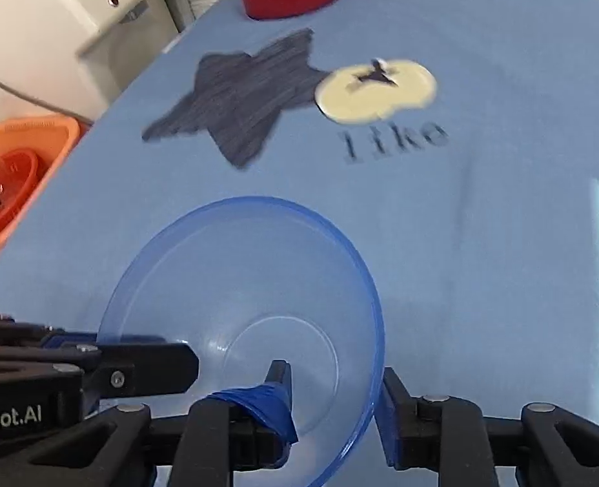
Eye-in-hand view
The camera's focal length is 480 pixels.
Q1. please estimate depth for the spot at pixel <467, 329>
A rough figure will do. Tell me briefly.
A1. Depth: 0.26 metres.

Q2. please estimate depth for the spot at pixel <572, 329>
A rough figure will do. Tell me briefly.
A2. Depth: 0.24 metres.

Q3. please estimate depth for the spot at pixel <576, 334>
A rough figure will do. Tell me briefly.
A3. Depth: 0.24 metres.

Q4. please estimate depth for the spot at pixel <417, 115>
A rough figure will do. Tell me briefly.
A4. Depth: 0.38 metres.

